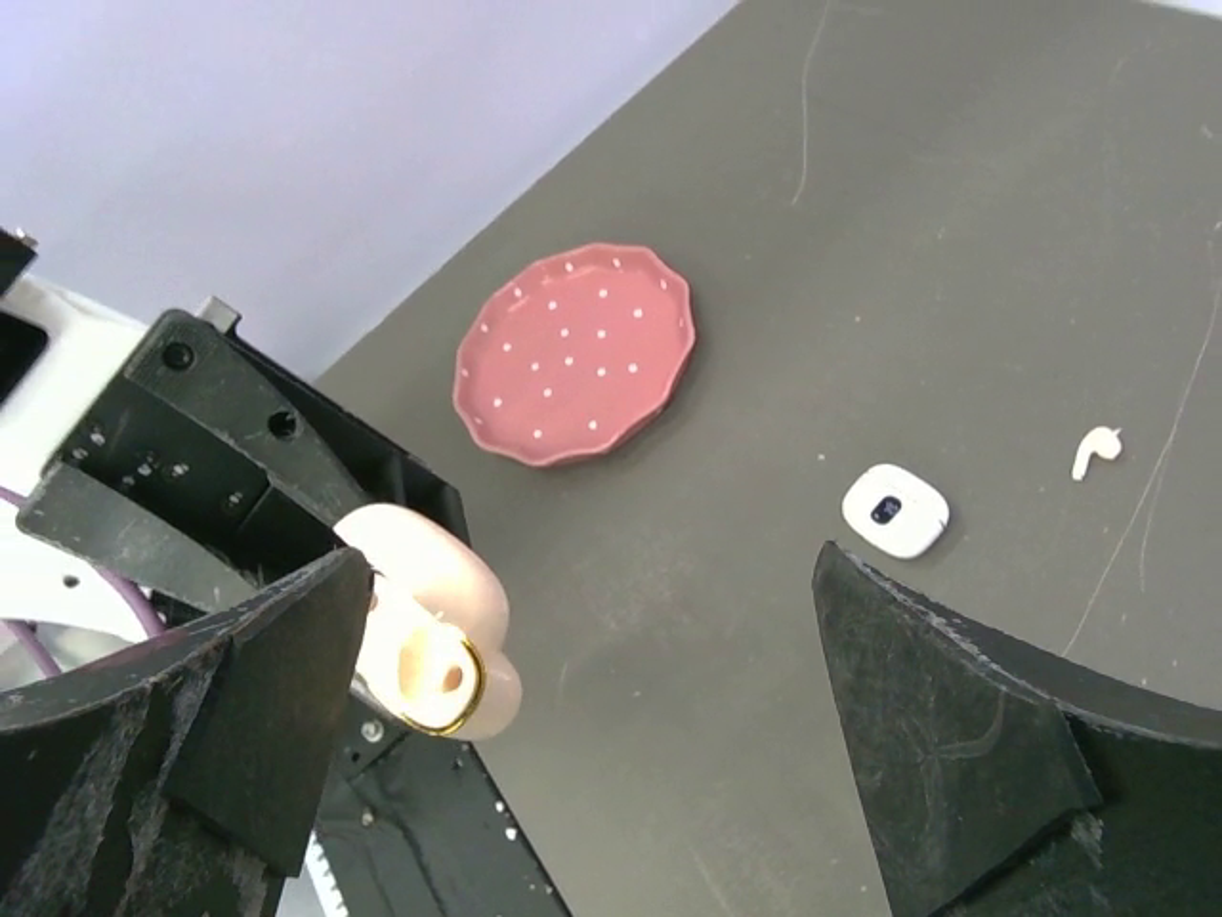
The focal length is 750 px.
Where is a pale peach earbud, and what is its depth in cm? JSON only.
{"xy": [434, 667], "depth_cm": 16.7}
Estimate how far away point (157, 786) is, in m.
0.078
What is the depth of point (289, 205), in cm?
64.1
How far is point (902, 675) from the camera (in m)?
0.107
